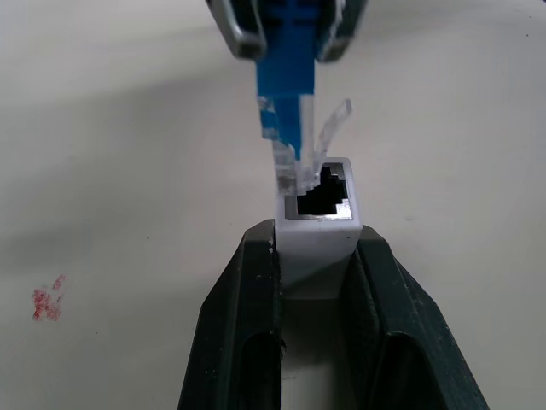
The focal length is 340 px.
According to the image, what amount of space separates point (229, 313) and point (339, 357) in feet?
0.118

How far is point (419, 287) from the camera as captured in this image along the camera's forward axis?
0.223 feet

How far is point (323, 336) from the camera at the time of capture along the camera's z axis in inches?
3.35

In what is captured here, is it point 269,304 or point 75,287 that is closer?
point 269,304

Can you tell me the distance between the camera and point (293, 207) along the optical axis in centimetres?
7.3

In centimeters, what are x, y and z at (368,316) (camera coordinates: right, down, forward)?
(1.8, 2.1, 6.4)

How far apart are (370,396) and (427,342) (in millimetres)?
18

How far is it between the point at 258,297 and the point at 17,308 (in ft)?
0.257

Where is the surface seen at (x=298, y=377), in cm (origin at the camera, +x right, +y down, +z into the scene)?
(0.6, 4.2, 8.1)

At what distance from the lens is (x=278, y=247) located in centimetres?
7.4

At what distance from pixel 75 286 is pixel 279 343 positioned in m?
0.070

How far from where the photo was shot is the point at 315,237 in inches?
2.83

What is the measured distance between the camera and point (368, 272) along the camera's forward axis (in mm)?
69

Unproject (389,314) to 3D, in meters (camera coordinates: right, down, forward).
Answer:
(0.021, 0.020, 0.062)

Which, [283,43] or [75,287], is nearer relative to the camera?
[283,43]

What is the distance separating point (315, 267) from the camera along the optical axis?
0.259 feet

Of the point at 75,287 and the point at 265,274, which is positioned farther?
the point at 75,287

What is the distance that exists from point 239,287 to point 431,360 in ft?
0.118

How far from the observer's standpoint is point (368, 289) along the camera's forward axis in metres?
0.067

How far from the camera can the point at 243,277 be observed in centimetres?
6.7

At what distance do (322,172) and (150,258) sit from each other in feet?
0.193
